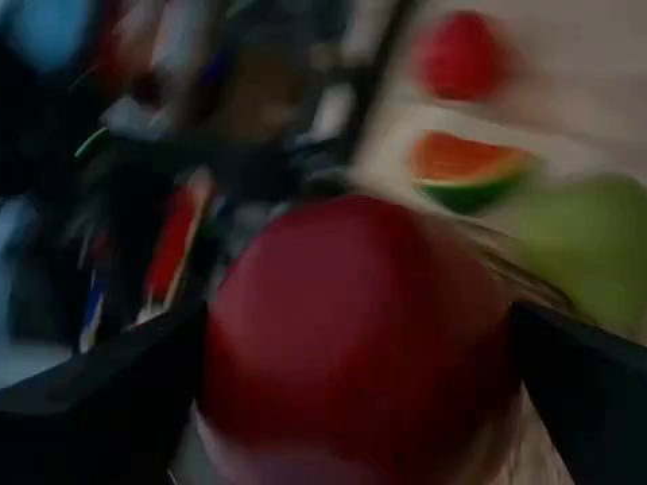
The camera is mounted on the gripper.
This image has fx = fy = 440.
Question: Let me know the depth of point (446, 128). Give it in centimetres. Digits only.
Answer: 46.7

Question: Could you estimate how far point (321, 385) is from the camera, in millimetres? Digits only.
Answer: 81

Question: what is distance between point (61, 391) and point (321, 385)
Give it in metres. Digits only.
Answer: 0.042

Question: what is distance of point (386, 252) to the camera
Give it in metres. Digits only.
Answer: 0.087

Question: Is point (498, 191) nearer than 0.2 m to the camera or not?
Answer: no

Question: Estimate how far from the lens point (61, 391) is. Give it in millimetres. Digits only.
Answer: 61

